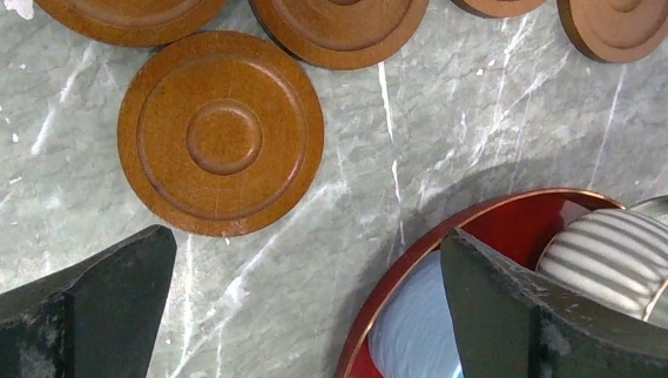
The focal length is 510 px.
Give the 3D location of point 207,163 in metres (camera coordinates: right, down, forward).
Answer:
(-0.068, -0.014, 0.270)

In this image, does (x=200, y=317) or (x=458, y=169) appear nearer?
(x=200, y=317)

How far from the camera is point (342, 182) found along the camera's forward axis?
1.014ft

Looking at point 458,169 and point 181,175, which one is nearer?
point 181,175

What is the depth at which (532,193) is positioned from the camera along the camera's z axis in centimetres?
32.9

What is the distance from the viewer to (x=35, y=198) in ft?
0.817

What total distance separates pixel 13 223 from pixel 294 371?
184 mm

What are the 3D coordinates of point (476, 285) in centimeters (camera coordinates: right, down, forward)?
(3.2, 2.2, 11.7)

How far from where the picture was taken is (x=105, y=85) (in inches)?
9.80

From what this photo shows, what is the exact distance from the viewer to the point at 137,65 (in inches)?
9.94

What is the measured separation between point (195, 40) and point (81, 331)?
0.612ft

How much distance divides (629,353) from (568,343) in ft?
0.039

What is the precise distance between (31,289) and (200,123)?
177 mm

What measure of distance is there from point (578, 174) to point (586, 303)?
1.055ft

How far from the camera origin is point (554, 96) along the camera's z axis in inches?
13.97

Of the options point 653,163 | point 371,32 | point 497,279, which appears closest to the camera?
point 497,279

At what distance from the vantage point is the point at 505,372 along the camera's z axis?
9.9 centimetres

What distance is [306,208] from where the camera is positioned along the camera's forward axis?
30.5 cm

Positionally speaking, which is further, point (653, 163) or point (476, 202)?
point (653, 163)

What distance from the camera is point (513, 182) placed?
1.174 ft

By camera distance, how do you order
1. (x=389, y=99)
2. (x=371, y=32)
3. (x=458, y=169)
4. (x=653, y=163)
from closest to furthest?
(x=371, y=32), (x=389, y=99), (x=458, y=169), (x=653, y=163)

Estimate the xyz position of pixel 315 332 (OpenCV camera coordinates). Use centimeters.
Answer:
(-1.2, 9.2, 32.6)

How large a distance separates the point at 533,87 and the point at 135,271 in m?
0.305
